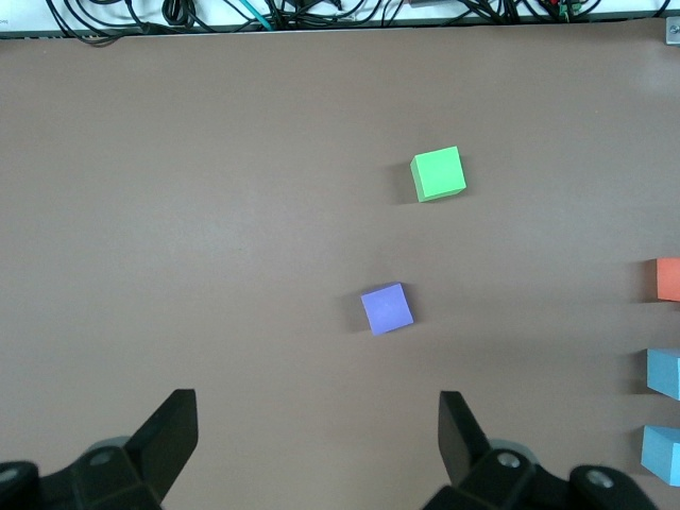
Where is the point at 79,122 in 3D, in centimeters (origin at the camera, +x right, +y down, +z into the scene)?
(-43.1, -22.3, 66.6)

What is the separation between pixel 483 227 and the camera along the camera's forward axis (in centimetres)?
63.8

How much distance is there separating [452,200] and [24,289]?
0.708m

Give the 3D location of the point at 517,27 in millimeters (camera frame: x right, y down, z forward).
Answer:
(271, -362, 635)

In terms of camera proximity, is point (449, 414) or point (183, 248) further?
point (183, 248)

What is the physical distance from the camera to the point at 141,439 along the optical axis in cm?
11.7

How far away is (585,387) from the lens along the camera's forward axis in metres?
0.632

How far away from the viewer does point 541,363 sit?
0.634m

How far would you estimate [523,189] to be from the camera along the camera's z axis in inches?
24.99

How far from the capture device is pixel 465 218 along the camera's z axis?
25.15 inches

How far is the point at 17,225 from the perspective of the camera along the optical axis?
2.202ft

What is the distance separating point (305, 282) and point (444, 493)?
57.1 centimetres

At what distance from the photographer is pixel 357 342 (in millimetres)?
647

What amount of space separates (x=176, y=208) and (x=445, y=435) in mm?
617

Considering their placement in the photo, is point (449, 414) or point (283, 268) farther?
point (283, 268)

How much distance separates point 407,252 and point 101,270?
49.5 centimetres
